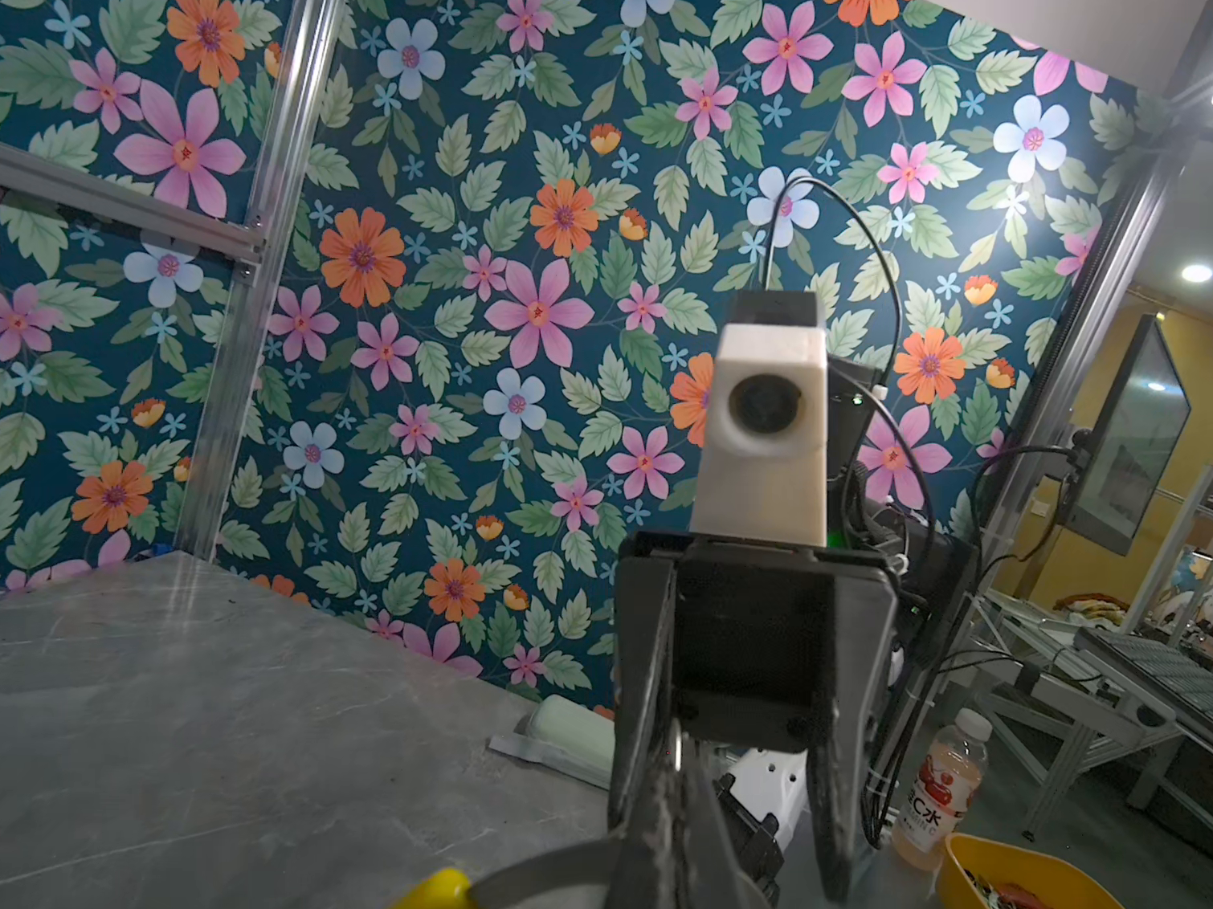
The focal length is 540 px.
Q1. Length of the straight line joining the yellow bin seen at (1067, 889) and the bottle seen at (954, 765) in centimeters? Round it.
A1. 22 centimetres

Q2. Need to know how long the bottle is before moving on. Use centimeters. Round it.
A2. 20 centimetres

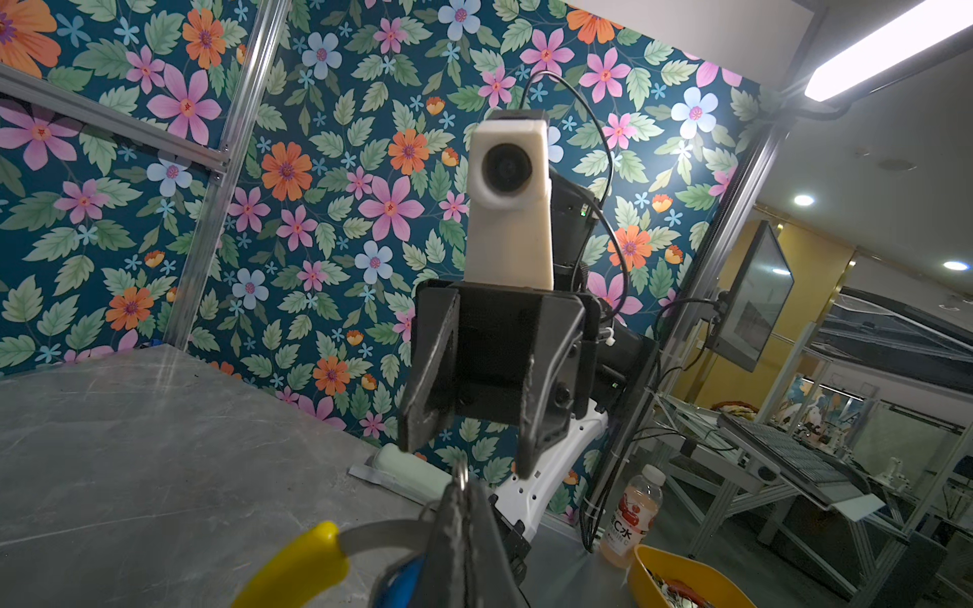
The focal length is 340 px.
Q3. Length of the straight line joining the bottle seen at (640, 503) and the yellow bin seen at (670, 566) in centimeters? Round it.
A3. 14 centimetres

